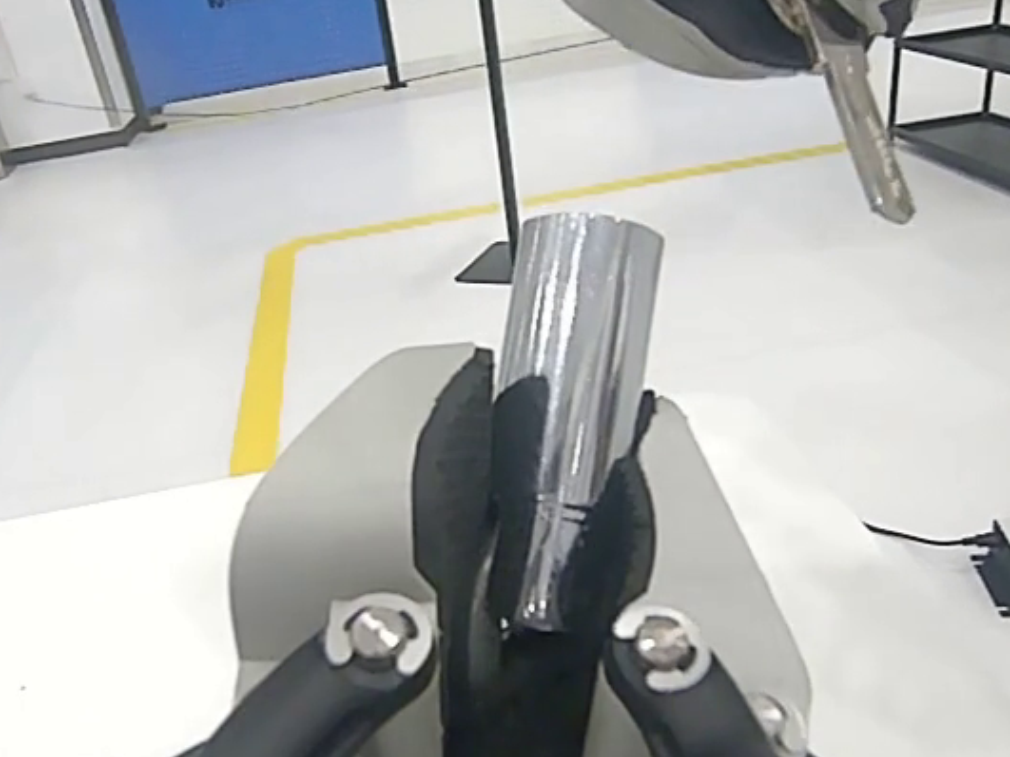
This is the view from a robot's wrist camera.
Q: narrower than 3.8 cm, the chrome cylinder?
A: yes
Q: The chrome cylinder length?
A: 5 cm
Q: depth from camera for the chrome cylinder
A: 11 cm
